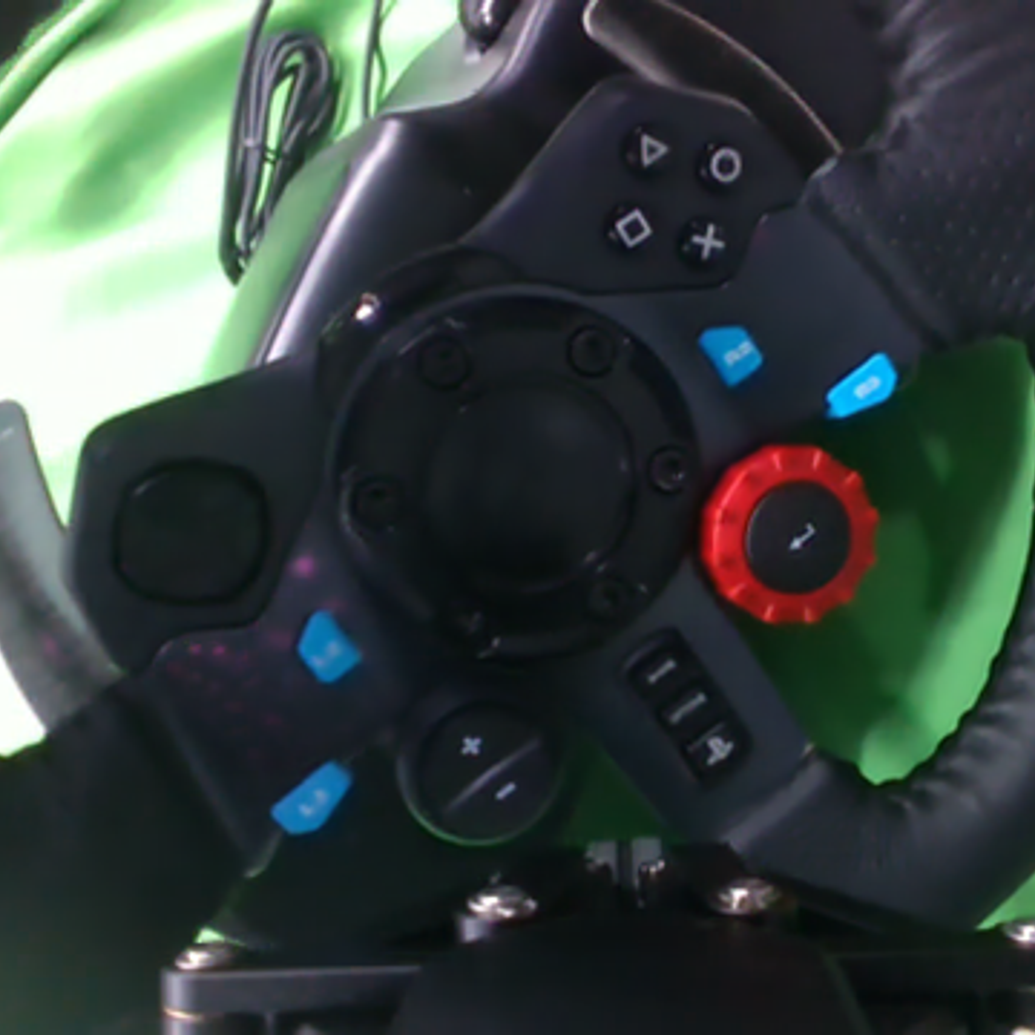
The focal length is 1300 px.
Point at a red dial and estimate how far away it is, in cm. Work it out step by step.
Location: (789, 516)
Opposite edges: (790, 447), (790, 622)
Apparent size = 622 - 447 = 175 px
Physical size: about 3.5 cm
Depth = focal length * physical size / apparent size = 1300 * 3.5 / 175 = 26.0 cm
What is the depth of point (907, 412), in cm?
38.3
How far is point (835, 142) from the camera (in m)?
0.267
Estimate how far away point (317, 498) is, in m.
0.238
